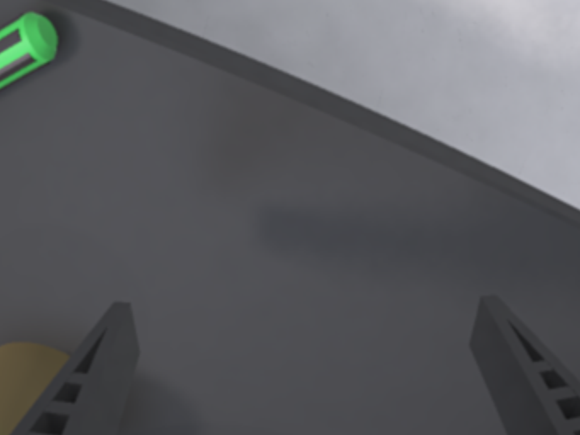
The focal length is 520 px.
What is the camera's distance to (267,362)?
0.710 feet

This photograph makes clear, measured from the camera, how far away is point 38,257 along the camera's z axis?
191 millimetres

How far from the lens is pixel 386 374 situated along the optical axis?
222mm

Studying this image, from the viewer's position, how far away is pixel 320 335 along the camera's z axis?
210 mm

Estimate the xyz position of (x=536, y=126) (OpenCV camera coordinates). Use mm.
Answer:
(467, -163, 903)

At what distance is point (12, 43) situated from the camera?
5.31 inches

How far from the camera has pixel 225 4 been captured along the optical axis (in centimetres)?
79.5

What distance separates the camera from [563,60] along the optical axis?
0.84 metres

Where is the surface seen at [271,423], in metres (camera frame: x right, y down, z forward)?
(-0.008, 0.098, 0.236)

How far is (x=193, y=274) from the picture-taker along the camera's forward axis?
194mm

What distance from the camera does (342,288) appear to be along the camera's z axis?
19.9 cm
